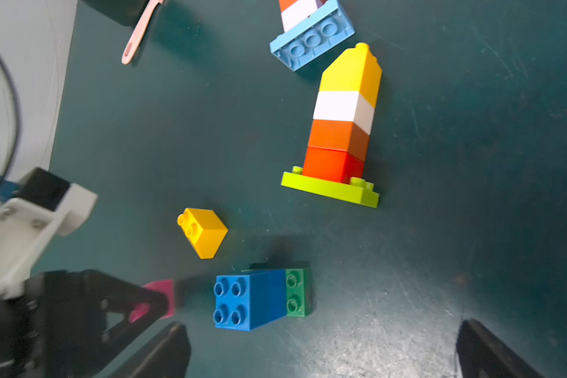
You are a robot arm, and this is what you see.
Query: How much more must the gripper move forward for its fingers to be level with the lime plate at pixel (329, 188)?
A. 10 centimeters B. 6 centimeters
Result: A
Query: in gripper-cam coordinates, is the light blue brick at pixel (313, 35) an up move or a down move?
A. down B. up
Result: B
Query: Distance from the jaw tips to the light blue brick at pixel (313, 35) along the approach axis?
A. 40 centimeters B. 19 centimeters
Result: B
